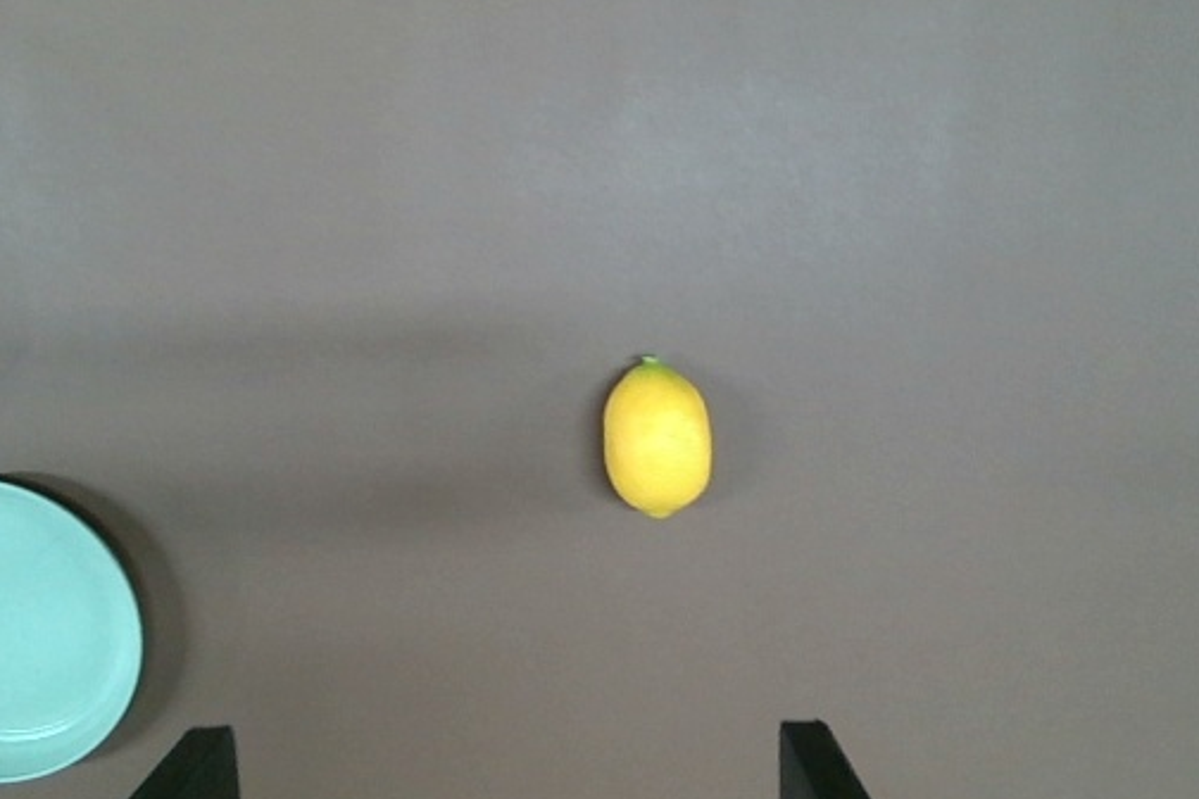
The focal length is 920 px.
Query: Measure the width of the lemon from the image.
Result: 0.059 metres.
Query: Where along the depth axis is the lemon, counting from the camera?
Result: 0.511 metres.
